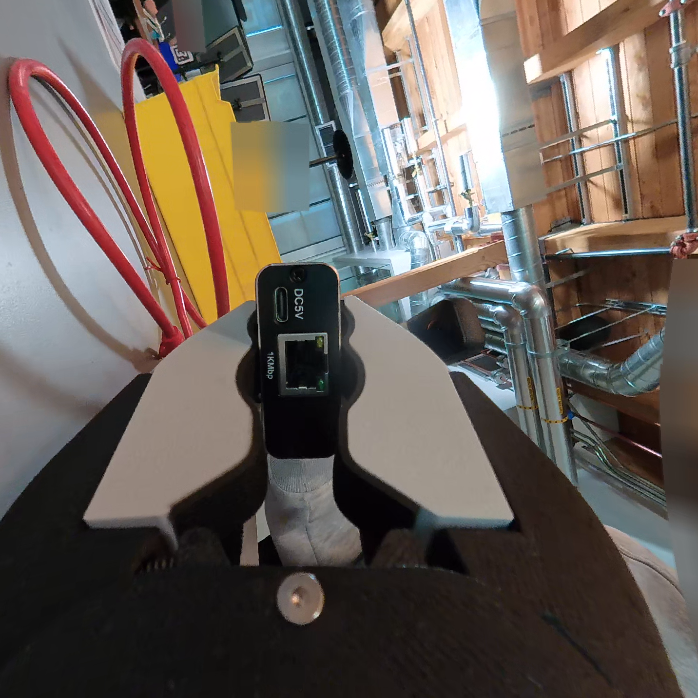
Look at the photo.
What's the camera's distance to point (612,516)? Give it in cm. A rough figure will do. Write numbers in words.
three hundred one centimetres

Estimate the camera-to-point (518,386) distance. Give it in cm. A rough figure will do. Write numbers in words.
three hundred eighteen centimetres

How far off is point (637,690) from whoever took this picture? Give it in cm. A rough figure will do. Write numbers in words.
five centimetres

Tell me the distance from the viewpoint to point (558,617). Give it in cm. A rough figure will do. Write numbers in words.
six centimetres

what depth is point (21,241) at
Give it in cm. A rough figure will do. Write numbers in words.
eleven centimetres

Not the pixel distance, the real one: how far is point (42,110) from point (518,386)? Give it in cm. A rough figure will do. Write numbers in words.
three hundred thirty-five centimetres

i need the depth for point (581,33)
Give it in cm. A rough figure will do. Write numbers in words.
two hundred thirty-eight centimetres

